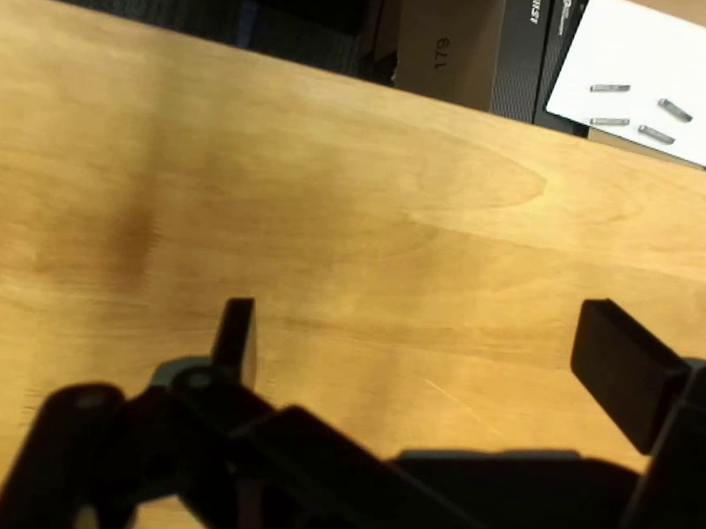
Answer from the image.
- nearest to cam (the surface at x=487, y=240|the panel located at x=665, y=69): The surface at x=487, y=240.
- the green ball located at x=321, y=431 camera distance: No green ball in this image.
